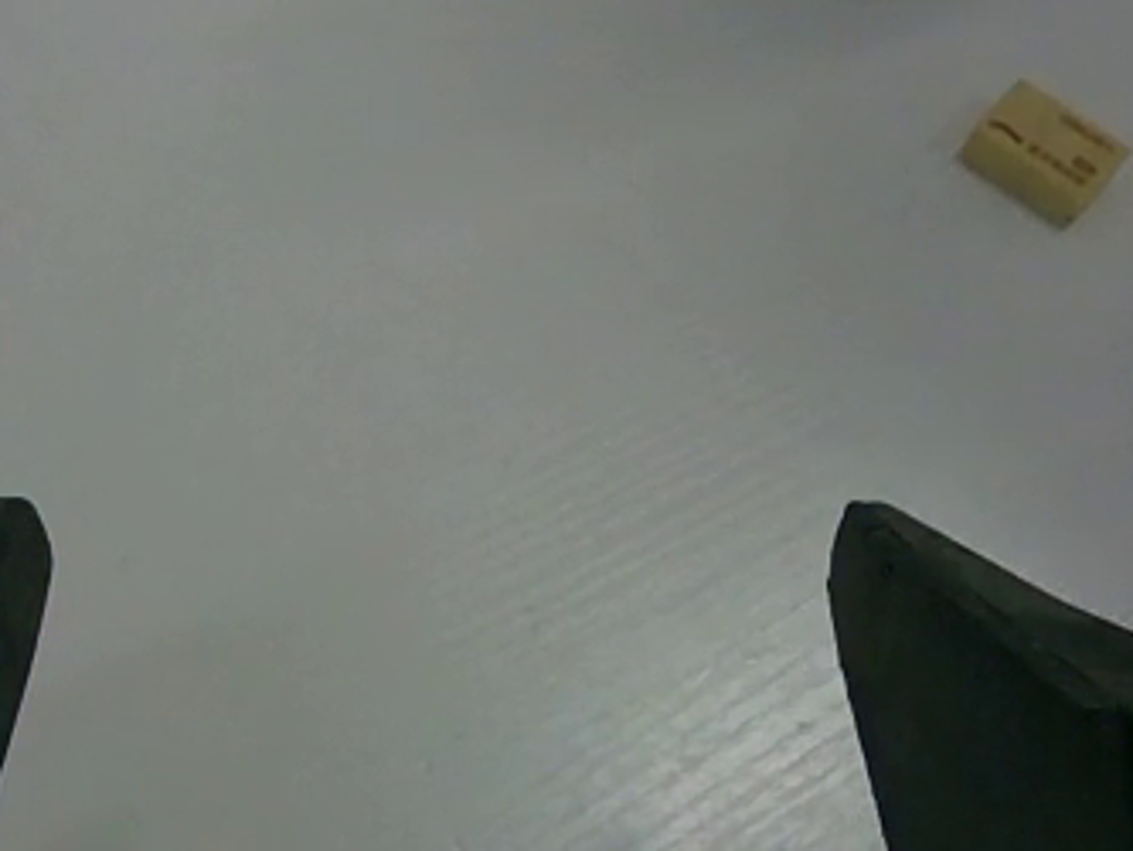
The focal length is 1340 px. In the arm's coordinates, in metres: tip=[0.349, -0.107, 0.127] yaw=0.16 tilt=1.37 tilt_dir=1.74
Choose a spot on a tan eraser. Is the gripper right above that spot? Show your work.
Tan eraser: pixel (1029, 144)
Spot straight below the gripper: (464, 772)
Error right in the picture ≈ 0.135 m
Error up in the picture ≈ 0.143 m
Picture right, in the arm's axes = (cos(yaw), sin(yaw)) = (cos(0.16), sin(0.16)) = (0.987, 0.159)
Picture up, in the arm's axes = (-sin(yaw), cos(yaw)) = (-0.159, 0.987)
Move = error right × picture right + error up × picture up = 0.135 × (0.987, 0.159) + 0.143 × (-0.159, 0.987) = (0.111, 0.163) m
Target = tip + move = (0.349, -0.107) + (0.111, 0.163) = (0.460, 0.056) m
Distance to move = √(0.111² + 0.163²) = 0.197 m
Lined up (within 0.02 m)? 0.197 ≥ 0.02, so no
